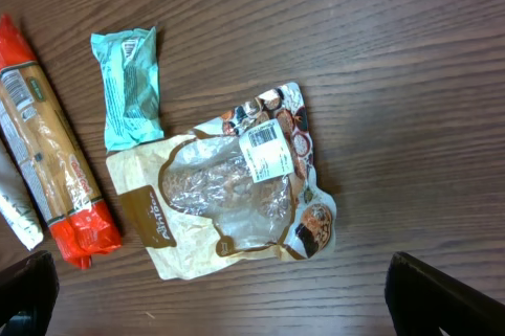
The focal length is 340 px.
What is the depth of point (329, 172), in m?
0.31
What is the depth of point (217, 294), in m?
0.37
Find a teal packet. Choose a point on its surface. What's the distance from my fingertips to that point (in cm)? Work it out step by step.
Where the fingertips would meet: pixel (219, 270), depth ≈ 9.5 cm
Teal packet: pixel (124, 49), depth ≈ 33.0 cm
Ahead = object depth − fingertip depth = 33.0 − 9.5 = 23.5 cm
Right of the fingertips ≈ -9.3 cm
Down from the fingertips ≈ -12.9 cm
Straight-line distance = √(ahead² + right² + down²) = √(23.5² + (-9.3)² + (-12.9)²) = 28.4 cm
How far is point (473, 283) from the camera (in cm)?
28.0
